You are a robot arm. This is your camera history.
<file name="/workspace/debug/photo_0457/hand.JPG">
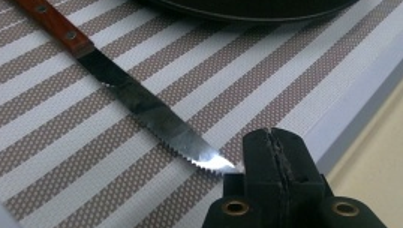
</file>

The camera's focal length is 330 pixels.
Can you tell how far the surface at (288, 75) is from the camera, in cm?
around 18.6 cm
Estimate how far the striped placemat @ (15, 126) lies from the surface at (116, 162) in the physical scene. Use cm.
around 5.1 cm
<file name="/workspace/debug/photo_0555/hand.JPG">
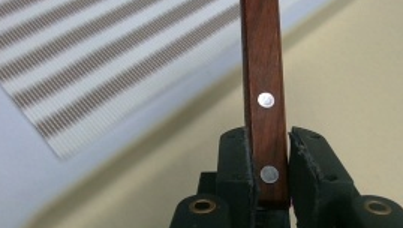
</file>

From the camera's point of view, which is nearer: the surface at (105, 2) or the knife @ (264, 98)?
the knife @ (264, 98)
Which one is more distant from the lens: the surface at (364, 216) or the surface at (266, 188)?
the surface at (266, 188)
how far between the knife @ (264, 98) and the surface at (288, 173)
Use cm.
around 2.3 cm
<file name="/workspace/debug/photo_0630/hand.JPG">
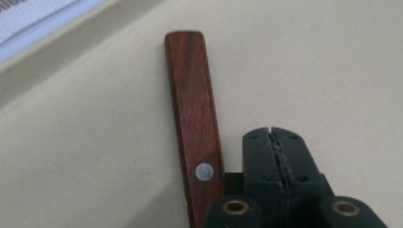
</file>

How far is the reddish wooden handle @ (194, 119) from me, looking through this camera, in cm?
around 12.2 cm
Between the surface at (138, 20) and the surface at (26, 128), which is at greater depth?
the surface at (138, 20)
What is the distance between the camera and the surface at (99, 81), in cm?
around 13.6 cm
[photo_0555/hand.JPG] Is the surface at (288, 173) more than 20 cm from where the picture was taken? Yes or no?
no
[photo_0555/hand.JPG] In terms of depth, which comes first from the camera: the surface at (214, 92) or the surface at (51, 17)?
the surface at (214, 92)
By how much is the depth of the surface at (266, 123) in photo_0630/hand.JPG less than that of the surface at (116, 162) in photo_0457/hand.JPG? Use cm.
2.0 cm
